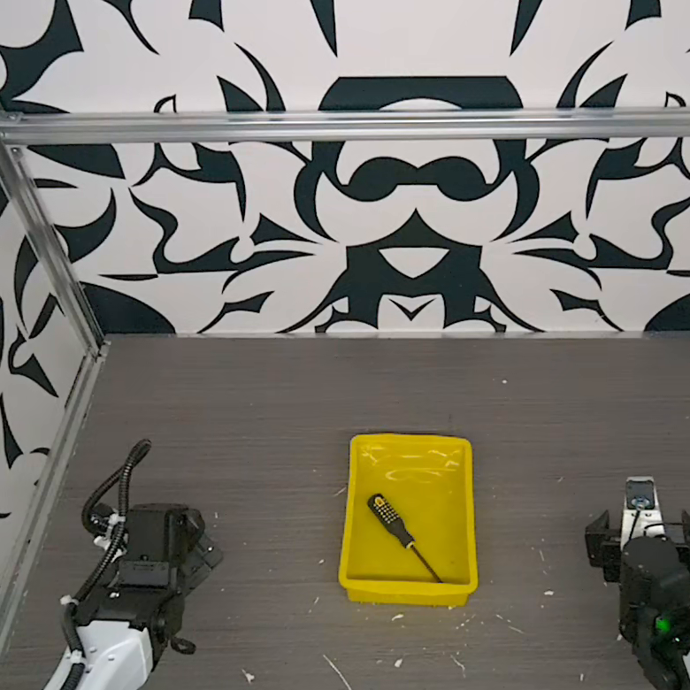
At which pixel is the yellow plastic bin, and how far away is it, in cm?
(409, 537), 95.8 cm
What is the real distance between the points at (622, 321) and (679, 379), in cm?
15.0
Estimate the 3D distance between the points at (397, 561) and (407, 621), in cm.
8.6
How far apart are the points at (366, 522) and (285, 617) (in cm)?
17.9
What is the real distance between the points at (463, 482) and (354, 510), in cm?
16.3
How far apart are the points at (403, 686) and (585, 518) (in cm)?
36.3
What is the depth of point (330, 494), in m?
1.026
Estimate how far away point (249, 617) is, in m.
0.908
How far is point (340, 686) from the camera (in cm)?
84.8
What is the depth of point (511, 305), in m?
1.231
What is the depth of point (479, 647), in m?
0.878
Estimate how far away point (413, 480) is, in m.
1.044
